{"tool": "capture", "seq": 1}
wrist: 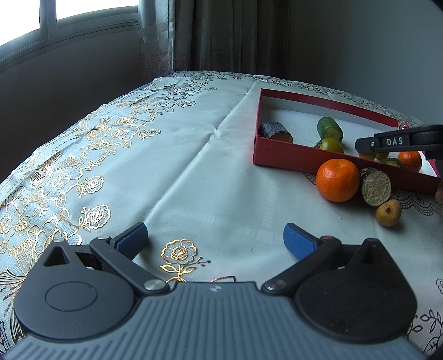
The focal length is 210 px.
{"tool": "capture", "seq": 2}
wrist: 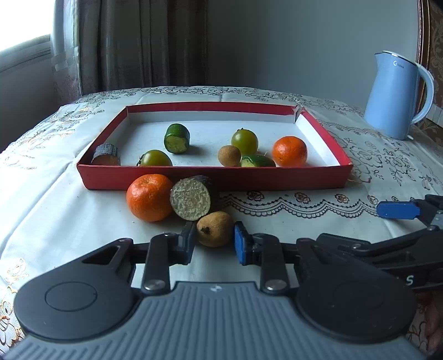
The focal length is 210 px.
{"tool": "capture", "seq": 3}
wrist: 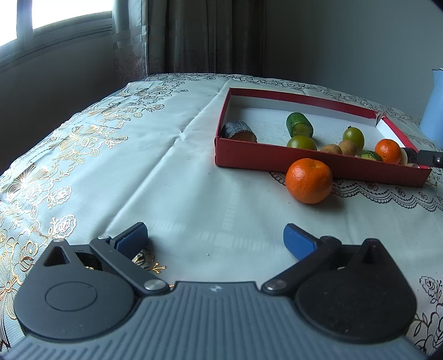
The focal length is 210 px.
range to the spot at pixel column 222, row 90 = 44.6 cm.
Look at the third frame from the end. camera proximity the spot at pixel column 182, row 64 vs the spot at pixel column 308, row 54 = The spot at pixel column 182, row 64.
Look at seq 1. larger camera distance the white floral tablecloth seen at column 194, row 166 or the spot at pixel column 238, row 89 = The spot at pixel column 238, row 89.
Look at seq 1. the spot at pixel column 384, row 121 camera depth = 30.2 cm.
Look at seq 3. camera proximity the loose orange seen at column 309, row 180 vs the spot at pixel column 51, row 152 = The loose orange seen at column 309, row 180.
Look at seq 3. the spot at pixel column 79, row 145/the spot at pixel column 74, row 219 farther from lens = The spot at pixel column 79, row 145.
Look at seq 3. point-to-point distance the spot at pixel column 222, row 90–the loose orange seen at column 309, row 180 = 35.3 cm.
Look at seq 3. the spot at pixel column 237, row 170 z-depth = 21.6 cm.
